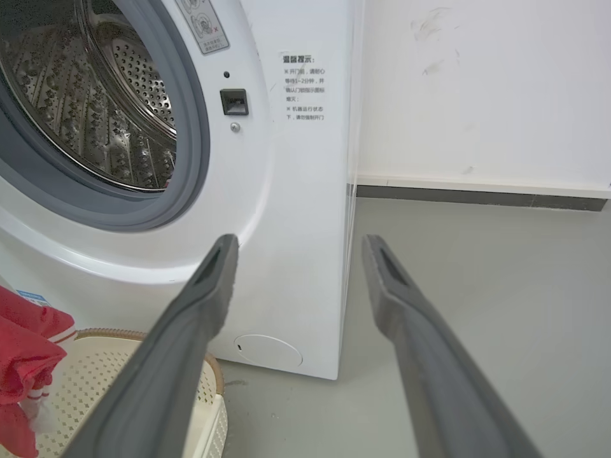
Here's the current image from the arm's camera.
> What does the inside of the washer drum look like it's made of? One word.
Metal
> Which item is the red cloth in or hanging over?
the cream laundry basket
> Which of the point at x=492, y=34 and the point at x=447, y=384 is the camera farther from?
The more distant is the point at x=492, y=34.
> Can you measure the white wall located at x=494, y=96 to the point at x=78, y=157?
approx 873 mm
> Measure the straight-line distance from the point at x=428, y=226 to the point at x=271, y=381.
576 mm
> Guess how far the white wall located at x=494, y=96 is from the lens.
Estimated at 737 mm.
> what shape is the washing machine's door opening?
round
